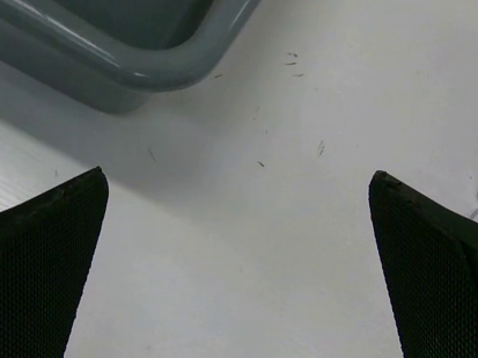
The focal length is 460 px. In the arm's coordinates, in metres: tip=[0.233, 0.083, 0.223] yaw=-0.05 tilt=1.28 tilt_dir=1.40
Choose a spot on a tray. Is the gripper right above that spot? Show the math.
Tray: at (122, 23)
Going straight down, the gripper lands at: (143, 251)
Error right in the image ≈ -0.037 m
Error up in the image ≈ 0.184 m
Image right, in the arm's axes = (cos(yaw), sin(yaw)) = (cos(-0.05), sin(-0.05)) = (0.999, -0.050)
Image up, in the arm's axes = (-sin(yaw), cos(yaw)) = (0.050, 0.999)
Move = error right * image right + error up * image up = -0.037 * (0.999, -0.050) + 0.184 * (0.050, 0.999) = (-0.028, 0.186) m
Goal = tip + move = (0.233, 0.083) + (-0.028, 0.186) = (0.205, 0.269) m
Length of the move = sqrt((-0.028)^2 + 0.186^2) = 0.188 m
Lined up (within 0.02 m)? 0.188 >= 0.02, so no
